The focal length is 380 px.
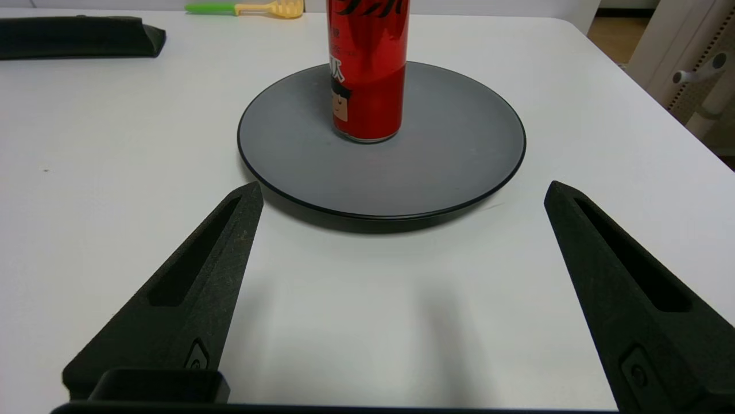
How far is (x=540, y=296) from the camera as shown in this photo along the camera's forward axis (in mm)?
208

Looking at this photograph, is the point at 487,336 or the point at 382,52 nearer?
the point at 487,336

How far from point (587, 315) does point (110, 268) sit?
0.241 metres

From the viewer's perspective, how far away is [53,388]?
0.553 ft

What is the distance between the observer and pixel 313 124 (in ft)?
1.045

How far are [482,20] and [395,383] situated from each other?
1.805ft

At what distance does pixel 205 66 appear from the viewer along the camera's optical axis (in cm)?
42.9

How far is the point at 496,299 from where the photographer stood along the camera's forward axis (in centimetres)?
20.6

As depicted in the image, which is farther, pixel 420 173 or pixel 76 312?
pixel 420 173

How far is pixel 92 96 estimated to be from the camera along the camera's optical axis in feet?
1.218

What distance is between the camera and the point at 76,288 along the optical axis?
0.207 m

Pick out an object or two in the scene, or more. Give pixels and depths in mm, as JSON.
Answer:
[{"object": "plate", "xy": [460, 155], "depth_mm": 289}, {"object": "can", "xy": [367, 75], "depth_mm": 259}]

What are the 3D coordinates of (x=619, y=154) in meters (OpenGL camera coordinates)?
(0.209, 0.048, -0.312)

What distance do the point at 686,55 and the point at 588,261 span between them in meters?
1.275

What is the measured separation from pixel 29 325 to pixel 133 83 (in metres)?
0.293

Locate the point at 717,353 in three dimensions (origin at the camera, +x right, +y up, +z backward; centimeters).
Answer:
(6.5, -2.6, -6.9)

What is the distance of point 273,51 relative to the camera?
1.534ft

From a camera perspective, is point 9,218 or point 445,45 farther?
point 445,45
